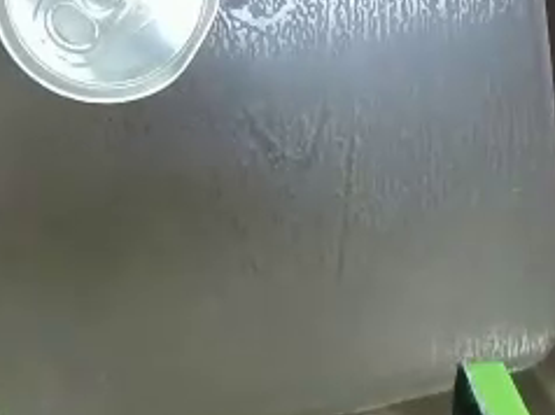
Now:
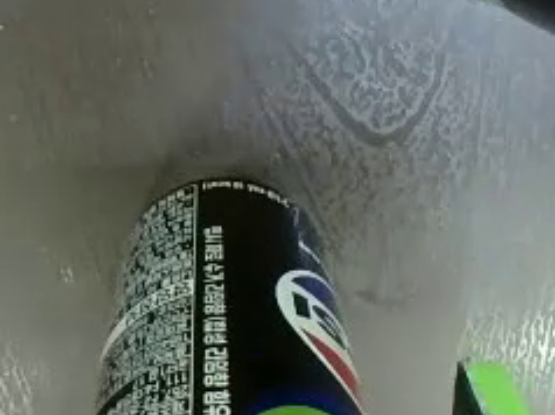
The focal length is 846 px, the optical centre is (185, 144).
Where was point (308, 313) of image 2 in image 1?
out of view
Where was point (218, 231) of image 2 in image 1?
out of view
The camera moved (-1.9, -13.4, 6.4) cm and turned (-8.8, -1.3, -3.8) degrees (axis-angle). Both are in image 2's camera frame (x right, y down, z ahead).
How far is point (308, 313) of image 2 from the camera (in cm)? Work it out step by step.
Same point in image 1: out of view, so can't triangulate
Depth ≈ 18.0 cm
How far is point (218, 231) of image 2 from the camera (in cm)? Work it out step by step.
Same point in image 1: out of view, so can't triangulate
Depth ≈ 20.1 cm
